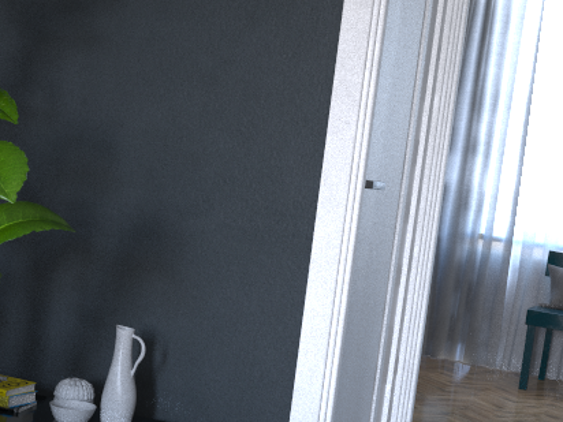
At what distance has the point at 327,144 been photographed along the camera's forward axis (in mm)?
3175

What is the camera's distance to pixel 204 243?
3.34 m

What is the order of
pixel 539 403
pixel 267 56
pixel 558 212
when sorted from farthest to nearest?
1. pixel 558 212
2. pixel 539 403
3. pixel 267 56

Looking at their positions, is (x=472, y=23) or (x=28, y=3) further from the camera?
(x=472, y=23)

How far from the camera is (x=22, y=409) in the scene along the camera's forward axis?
321 cm

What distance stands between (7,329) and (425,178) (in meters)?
1.45

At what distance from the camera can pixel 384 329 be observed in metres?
3.91

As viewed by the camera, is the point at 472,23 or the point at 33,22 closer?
the point at 33,22

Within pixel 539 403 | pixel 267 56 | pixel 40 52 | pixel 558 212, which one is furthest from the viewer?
pixel 558 212

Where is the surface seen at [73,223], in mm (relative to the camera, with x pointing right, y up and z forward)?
(-595, -36, 3478)

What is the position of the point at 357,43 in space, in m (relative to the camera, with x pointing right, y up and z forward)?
(0.20, 0.43, 3.15)

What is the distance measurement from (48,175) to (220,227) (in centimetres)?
56

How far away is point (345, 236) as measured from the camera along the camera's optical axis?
3.17m

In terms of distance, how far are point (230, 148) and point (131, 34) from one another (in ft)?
1.44

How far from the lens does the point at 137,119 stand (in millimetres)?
3408

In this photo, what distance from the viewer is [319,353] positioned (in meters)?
3.18

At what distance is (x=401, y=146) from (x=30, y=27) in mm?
1181

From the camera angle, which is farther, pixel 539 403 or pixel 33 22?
pixel 539 403

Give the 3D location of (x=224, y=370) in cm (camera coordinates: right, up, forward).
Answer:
(-16, -44, 331)

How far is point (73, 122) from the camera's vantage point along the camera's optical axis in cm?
348

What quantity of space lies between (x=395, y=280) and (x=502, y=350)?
3.85m

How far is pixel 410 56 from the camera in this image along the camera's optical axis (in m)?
3.78

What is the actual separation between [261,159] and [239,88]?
203 millimetres
